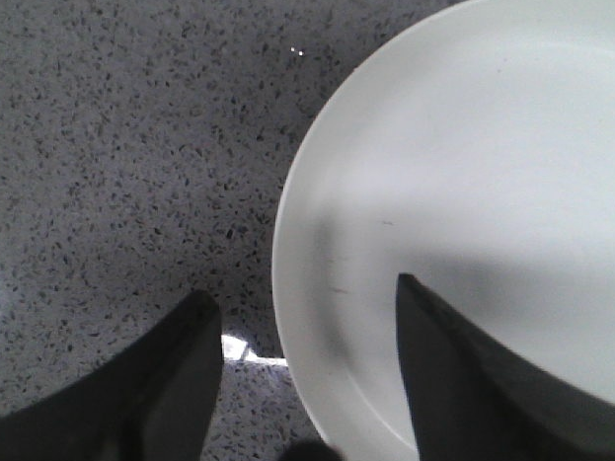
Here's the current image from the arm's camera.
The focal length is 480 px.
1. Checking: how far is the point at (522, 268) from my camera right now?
172 mm
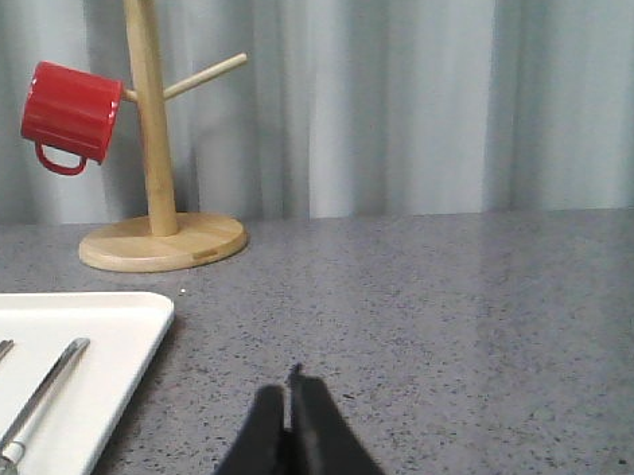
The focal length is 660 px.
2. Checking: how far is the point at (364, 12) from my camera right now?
624 mm
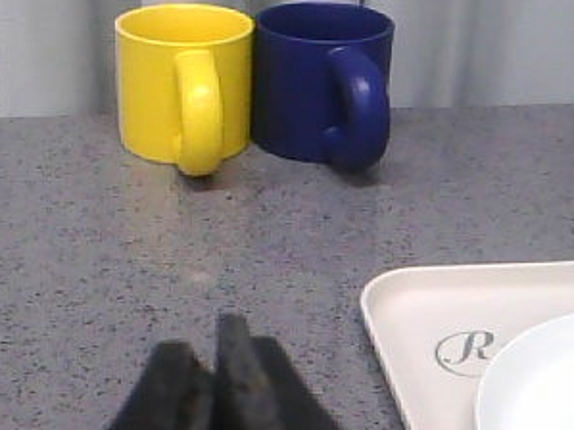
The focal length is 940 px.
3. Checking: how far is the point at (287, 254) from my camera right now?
504 mm
